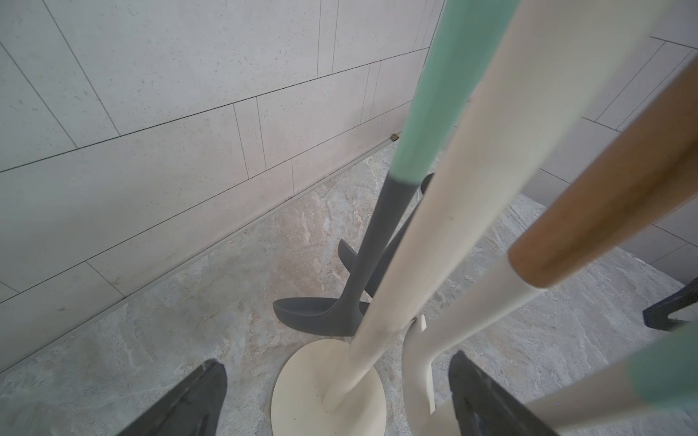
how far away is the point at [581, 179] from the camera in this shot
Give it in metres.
about 0.07 metres
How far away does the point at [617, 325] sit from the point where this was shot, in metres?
about 0.41 metres
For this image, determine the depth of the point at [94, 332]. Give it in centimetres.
about 31 centimetres
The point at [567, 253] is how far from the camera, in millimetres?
about 72 millimetres
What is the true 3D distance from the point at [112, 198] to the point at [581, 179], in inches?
about 16 inches
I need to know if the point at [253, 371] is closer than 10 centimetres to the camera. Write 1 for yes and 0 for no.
0
